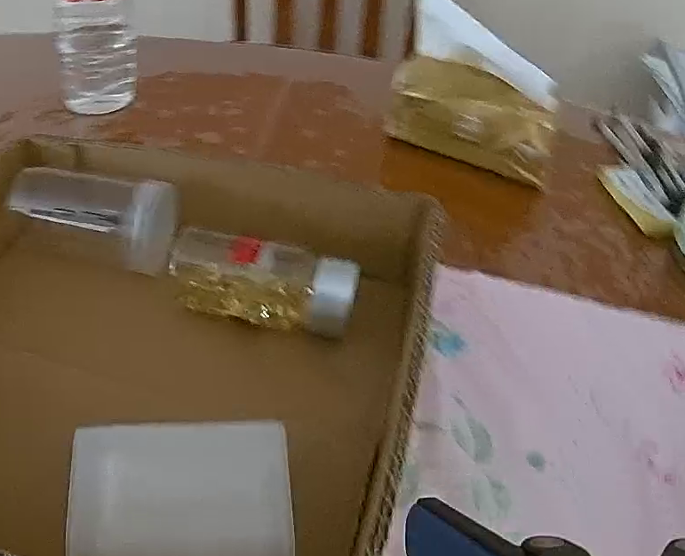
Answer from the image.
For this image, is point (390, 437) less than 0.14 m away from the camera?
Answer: No.
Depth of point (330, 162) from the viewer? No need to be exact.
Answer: About 0.50 m from the camera.
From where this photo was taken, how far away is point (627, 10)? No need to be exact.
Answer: Looks like 1.15 m.
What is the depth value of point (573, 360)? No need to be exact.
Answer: About 0.37 m from the camera.
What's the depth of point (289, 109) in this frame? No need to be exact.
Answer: Around 0.55 m.
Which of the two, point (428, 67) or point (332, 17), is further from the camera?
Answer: I think point (332, 17).
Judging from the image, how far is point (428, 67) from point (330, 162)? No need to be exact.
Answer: Approximately 0.11 m.
